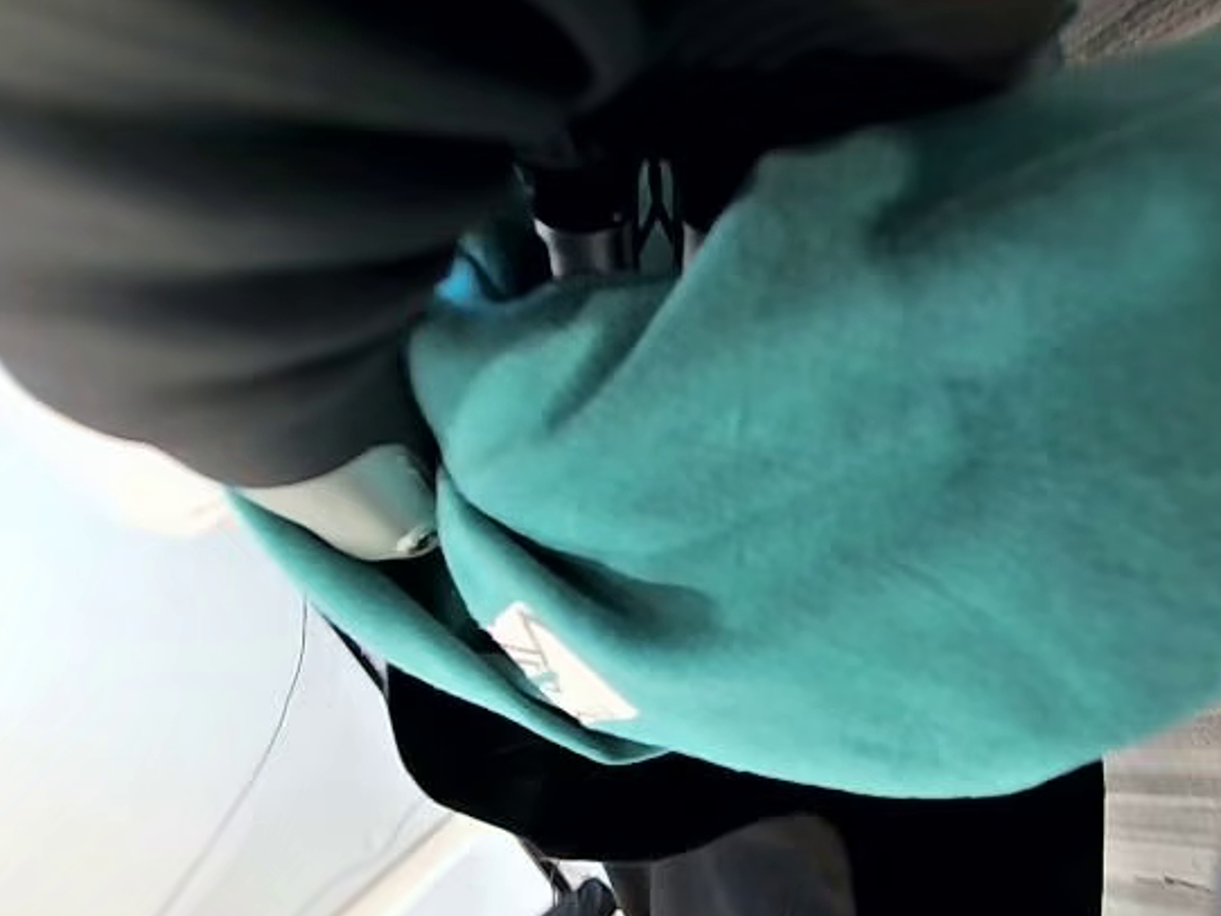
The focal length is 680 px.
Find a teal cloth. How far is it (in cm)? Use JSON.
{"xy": [998, 450], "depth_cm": 6.0}
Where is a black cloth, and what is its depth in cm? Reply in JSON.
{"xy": [226, 179], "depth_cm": 4.7}
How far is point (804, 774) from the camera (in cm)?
8.2
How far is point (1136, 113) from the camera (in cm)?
5.2
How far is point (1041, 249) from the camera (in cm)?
5.3
